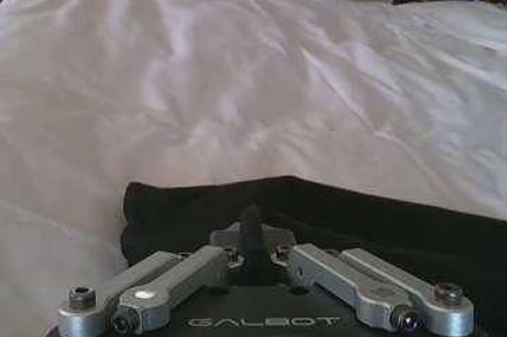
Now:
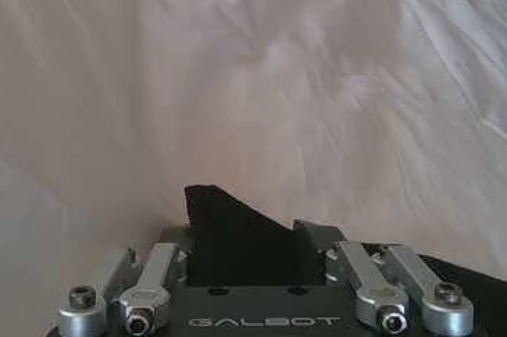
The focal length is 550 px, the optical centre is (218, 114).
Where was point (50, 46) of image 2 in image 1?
[36, 161]
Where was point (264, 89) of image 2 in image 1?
[186, 155]
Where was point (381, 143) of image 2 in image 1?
[273, 165]
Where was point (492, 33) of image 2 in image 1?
[392, 67]
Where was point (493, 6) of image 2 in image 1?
[411, 42]
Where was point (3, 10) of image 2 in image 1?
[6, 149]
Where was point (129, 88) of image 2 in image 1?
[90, 173]
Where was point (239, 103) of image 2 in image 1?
[168, 167]
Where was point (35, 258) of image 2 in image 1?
[46, 252]
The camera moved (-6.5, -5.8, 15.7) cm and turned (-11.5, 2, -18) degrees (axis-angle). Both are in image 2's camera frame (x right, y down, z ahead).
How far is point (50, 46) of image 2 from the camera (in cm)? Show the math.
Same point in image 1: (36, 161)
Lens distortion: small
Without the rotation = (36, 161) rotated by (11.5, -2, 18) degrees = (24, -11)
Shift in y = -11 - 46 = -57 px
Pixels from centre = -11 - 114 = -125 px
Depth = (focal length * move down - pixels from centre * move ahead) / shift = (550 * (-5.8) - (-125) * 15.7) / (-57) = (-3190 - (-1962.5)) / (-57) = -1227.5 / (-57) = 21.5 cm
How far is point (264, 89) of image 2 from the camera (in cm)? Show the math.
Same point in image 1: (186, 155)
Lens distortion: small
Without the rotation = (186, 155) rotated by (11.5, -2, 18) degrees = (173, 31)
Shift in x = 173 - 264 = -91 px
Pixels from centre = 173 - 218 = -45 px
Depth = (focal length * move right - pixels from centre * move ahead) / shift = (550 * (-6.5) - (-45) * 15.7) / (-91) = (-3575 - (-706.5)) / (-91) = -2868.5 / (-91) = 31.5 cm
